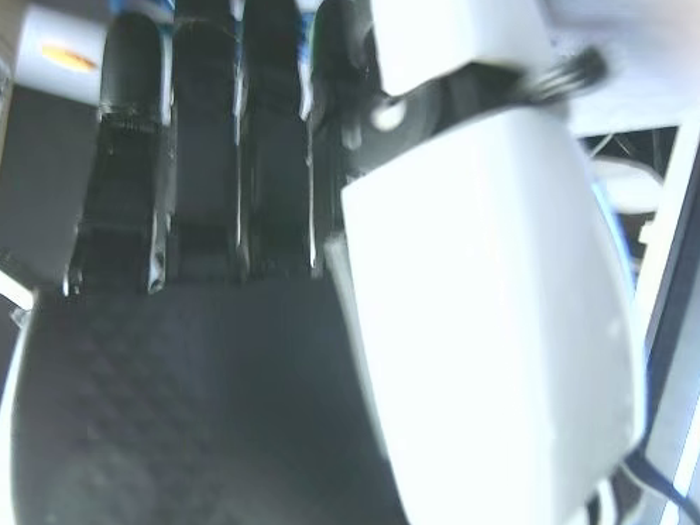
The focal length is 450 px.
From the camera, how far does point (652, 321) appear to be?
0.39 m

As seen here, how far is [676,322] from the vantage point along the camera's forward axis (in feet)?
1.22

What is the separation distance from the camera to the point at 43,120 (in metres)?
0.59

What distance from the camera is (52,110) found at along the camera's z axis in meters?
0.60

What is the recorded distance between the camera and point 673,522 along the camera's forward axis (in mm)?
335

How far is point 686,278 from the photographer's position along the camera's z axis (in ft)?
1.21

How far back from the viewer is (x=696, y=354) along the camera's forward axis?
35.1 centimetres
